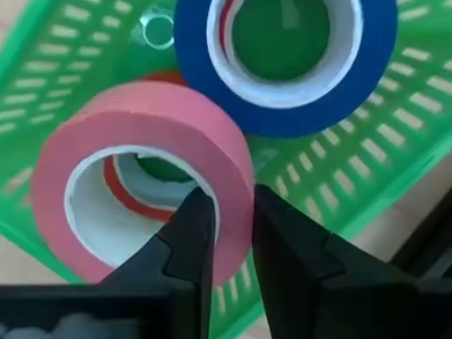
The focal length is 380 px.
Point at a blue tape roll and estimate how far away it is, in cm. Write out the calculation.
Location: (278, 120)
Opposite edges: (175, 37), (395, 37)
Size in pixels = 395 - 175 = 220 px
True size ≈ 6.0 cm
Distance from the camera = focal length × true size / size in pixels = 380 × 6.0 / 220 = 10.4 cm
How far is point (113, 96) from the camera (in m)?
0.097
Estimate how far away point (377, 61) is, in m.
0.104
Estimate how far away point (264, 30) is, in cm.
15.1
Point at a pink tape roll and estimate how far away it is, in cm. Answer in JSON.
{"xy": [149, 117], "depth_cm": 8.9}
